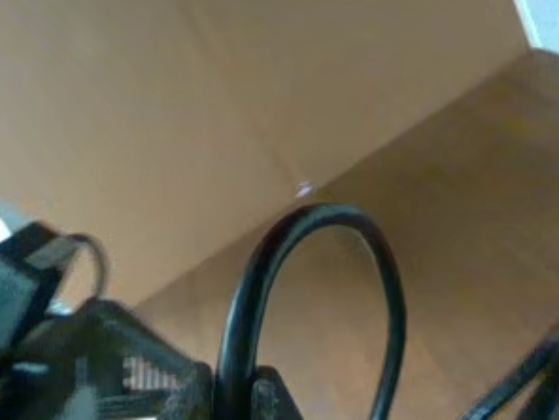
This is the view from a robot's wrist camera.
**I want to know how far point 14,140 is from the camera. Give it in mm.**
779 millimeters

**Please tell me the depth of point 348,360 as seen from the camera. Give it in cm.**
67 centimeters

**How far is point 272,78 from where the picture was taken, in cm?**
84 centimeters

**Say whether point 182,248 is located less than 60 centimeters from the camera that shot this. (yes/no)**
No

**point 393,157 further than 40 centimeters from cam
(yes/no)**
Yes

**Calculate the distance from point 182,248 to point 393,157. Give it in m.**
0.34 meters

